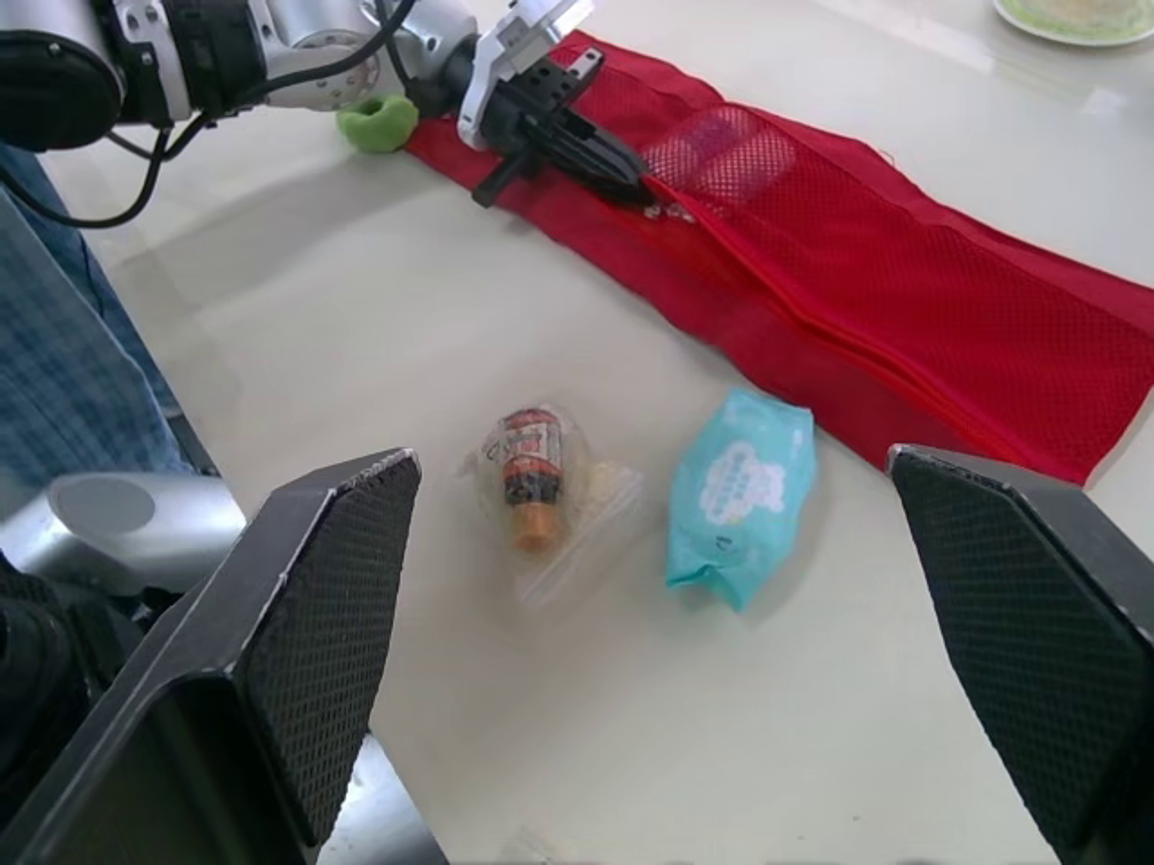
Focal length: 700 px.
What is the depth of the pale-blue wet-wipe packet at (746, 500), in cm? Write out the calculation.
True span ~ 5.2 cm
Edge pixels: (674, 477), (798, 518)
Span in the image = sqrt((798 - 674)**2 + (518 - 477)**2) = 131 px
Distance = focal length * true span / span in the image = 700 * 5.2 / 131 = 27.8 cm
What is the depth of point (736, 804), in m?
0.23
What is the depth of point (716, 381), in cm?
34.4
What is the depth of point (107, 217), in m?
0.45
